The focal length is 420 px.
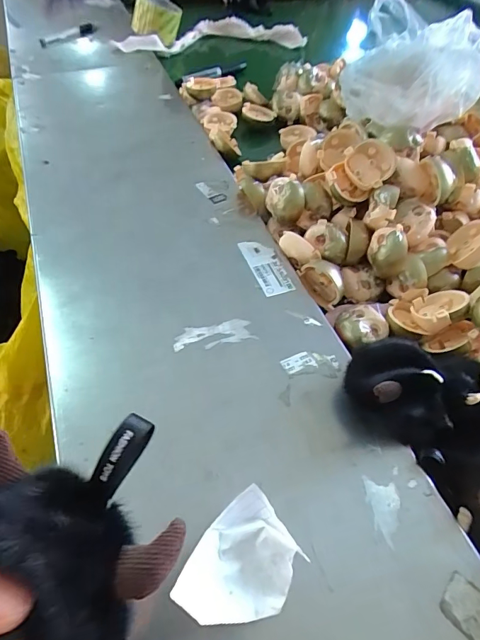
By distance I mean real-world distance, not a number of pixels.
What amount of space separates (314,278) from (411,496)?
21.4 centimetres

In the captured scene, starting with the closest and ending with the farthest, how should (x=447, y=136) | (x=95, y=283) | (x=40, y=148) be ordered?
(x=95, y=283)
(x=447, y=136)
(x=40, y=148)

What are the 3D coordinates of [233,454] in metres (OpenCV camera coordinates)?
(-0.005, 0.097, 0.299)

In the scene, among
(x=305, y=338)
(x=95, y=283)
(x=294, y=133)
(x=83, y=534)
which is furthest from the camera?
(x=294, y=133)

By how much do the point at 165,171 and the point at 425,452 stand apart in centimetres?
42.8

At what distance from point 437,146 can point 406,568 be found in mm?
421

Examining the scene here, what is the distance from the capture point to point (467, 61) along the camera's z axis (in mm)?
418

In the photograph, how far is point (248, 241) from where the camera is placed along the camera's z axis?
441 mm

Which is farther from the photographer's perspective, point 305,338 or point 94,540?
point 305,338

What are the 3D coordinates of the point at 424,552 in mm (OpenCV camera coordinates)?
(116, 147, 263)

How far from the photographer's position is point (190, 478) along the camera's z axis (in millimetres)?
288

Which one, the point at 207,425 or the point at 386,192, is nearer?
the point at 207,425

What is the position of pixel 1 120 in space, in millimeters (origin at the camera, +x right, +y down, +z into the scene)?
(-482, -405, 844)

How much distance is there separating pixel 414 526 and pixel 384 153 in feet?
1.12

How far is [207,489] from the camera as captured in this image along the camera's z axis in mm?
283

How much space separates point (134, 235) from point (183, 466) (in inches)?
9.77

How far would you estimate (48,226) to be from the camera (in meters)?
0.44

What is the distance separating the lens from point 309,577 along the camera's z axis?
0.834 feet

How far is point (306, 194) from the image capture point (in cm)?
43.9

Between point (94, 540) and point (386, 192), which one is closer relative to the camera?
point (94, 540)

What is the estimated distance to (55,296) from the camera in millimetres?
391

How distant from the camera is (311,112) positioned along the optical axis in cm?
63.2
